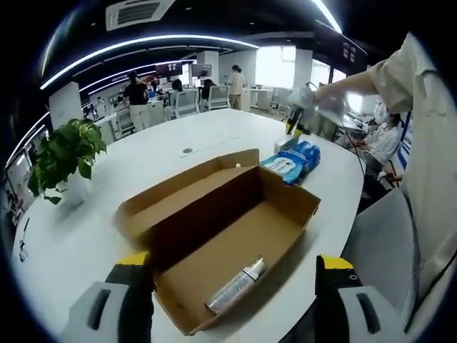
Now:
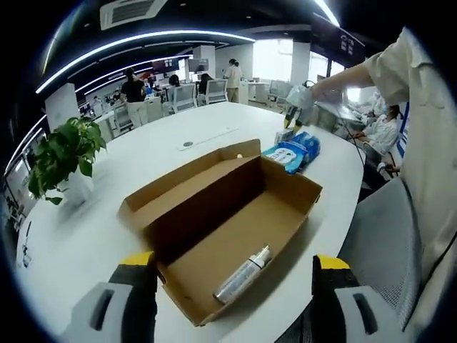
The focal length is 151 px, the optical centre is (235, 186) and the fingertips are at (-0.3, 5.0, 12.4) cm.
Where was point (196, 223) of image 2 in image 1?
[191, 231]
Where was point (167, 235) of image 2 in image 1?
[162, 242]
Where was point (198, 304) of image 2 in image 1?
[190, 313]
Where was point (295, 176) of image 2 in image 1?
[293, 188]
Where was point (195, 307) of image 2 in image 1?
[186, 315]
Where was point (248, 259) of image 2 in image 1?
[242, 270]
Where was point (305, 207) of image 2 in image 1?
[303, 219]
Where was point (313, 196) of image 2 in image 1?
[311, 209]
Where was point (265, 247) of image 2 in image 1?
[260, 259]
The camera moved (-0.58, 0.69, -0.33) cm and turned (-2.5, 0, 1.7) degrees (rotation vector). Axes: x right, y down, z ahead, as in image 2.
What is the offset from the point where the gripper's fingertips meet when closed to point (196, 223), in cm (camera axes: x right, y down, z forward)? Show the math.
Match in image 1: (191, 231)
Lens distortion: small
Without the rotation = (191, 231) rotated by (2.5, 0, -1.7) degrees = (193, 225)
Disparity in x = 193 - 196 = -3 px, too small to triangulate
Depth by eye ≈ 26.5 cm
Right of the camera ≈ -7.3 cm
Down from the camera ≈ 6.7 cm
From the fingertips = (right, down, depth) - fingertips = (-7.3, 6.7, 26.5) - (-0.3, 5.0, 12.4) = (-7.0, 1.7, 14.1) cm
Would closing now pinch that exact spot? no
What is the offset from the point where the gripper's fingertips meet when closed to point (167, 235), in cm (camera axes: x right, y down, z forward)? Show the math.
Match in image 1: (162, 242)
Lens distortion: too large to triangulate
Depth by eye ≈ 22.4 cm
Right of the camera ≈ -11.4 cm
Down from the camera ≈ 8.1 cm
From the fingertips = (right, down, depth) - fingertips = (-11.4, 8.1, 22.4) - (-0.3, 5.0, 12.4) = (-11.1, 3.1, 10.0) cm
Would closing now pinch that exact spot? no
